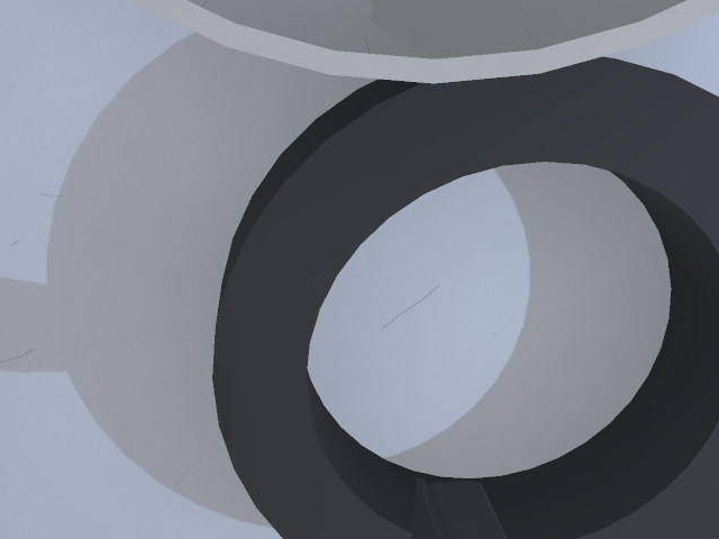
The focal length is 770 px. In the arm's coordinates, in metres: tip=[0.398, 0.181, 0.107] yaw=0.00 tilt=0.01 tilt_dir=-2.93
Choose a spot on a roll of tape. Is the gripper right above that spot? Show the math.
Roll of tape: at (424, 148)
Where the gripper would land: (211, 376)
Gap right in the image ~ 0.037 m
Gap up in the image ~ 0.052 m
Image right, in the arm's axes = (cos(yaw), sin(yaw)) = (cos(0.00), sin(0.00)) = (1.000, 0.000)
Image up, in the arm's axes = (-sin(yaw), cos(yaw)) = (0.000, 1.000)
Move = gap right * image right + gap up * image up = 0.037 * (1.000, 0.000) + 0.052 * (0.000, 1.000) = (0.037, 0.052) m
New position = tip + move = (0.398, 0.181) + (0.037, 0.052) = (0.435, 0.233) m
Length of the move = sqrt(0.037**2 + 0.052**2) = 0.064 m
Lined up (within 0.02 m)? 0.064 >= 0.02, so no
